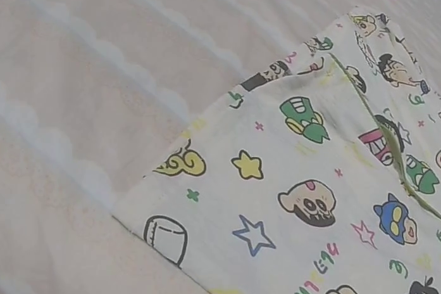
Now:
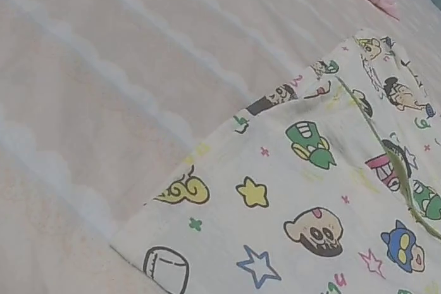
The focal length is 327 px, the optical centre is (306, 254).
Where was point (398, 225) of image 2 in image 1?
[391, 198]
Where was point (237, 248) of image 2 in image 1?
[233, 217]
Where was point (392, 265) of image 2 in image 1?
[384, 236]
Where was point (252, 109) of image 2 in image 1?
[247, 85]
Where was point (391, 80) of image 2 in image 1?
[385, 57]
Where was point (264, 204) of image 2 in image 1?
[258, 176]
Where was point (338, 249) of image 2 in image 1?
[330, 220]
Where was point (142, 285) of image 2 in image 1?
[142, 252]
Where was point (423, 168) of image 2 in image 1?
[416, 144]
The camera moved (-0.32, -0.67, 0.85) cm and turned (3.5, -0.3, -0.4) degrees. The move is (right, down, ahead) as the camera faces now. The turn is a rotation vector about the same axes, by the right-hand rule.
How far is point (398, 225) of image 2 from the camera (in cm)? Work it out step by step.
In image 1: (391, 198)
Lens distortion: small
Without the rotation = (391, 198) rotated by (-3.5, 0.3, 0.4) degrees = (392, 219)
Disparity in x = 392 - 398 = -6 px, too small to triangulate
Depth by eye ≈ 27.5 cm
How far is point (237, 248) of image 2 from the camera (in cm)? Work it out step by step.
In image 1: (233, 217)
Lens distortion: small
Without the rotation = (233, 217) rotated by (-3.5, 0.3, 0.4) degrees = (235, 237)
Disparity in y = 237 - 248 = -11 px
Pixels from centre = 237 - 254 = -17 px
Depth = (focal length * move down - pixels from centre * move ahead) / disparity = (327 * (-0.67) - (-17) * 0.85) / (-11) = (-219.09 - (-14.45)) / (-11) = -204.64 / (-11) = 18.6 cm
